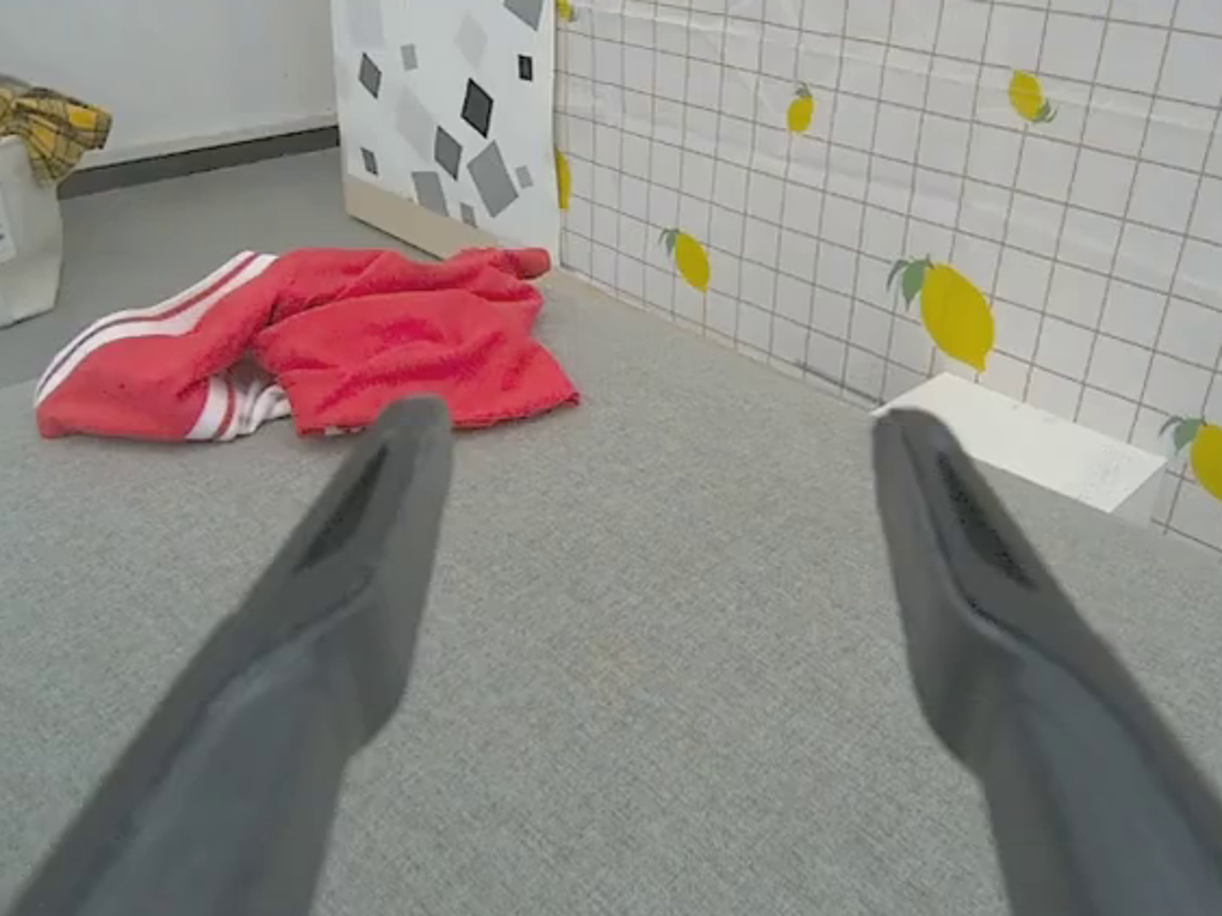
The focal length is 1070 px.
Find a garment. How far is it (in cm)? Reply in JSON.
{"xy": [307, 335], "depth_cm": 46.1}
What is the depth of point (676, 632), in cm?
35.0
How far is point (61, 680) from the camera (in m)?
0.333
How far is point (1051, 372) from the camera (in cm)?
95.7
